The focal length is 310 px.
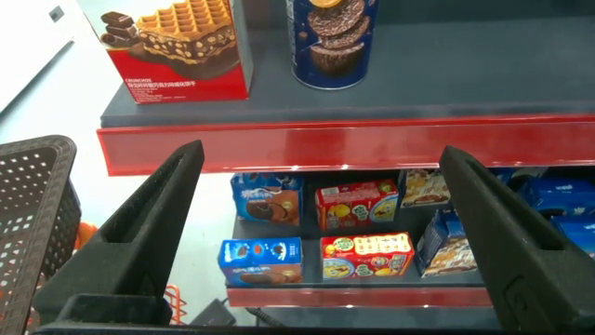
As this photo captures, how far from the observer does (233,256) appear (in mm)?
499

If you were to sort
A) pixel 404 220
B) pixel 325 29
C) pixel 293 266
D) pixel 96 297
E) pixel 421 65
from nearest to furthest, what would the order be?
pixel 96 297, pixel 325 29, pixel 421 65, pixel 293 266, pixel 404 220

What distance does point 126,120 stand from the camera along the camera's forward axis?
0.25m

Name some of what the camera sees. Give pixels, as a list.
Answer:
- black basket (38, 205)

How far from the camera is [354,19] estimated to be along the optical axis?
0.701 feet

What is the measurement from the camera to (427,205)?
0.61 meters

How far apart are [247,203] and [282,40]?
35.9 cm

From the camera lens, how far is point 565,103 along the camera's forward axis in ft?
0.75

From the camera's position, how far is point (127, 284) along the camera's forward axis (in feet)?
0.23

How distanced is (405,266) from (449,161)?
44.9 cm

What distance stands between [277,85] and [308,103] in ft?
0.12

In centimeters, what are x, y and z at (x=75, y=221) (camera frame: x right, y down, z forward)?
(-24.4, 5.7, 33.2)

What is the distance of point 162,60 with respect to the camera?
22.9 centimetres

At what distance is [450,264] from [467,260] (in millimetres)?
27

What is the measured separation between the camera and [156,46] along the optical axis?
22.1cm

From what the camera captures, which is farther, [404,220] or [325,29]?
[404,220]

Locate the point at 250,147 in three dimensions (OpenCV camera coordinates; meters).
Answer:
(-0.038, -0.018, 0.245)

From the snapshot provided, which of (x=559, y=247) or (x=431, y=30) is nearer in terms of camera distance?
(x=559, y=247)
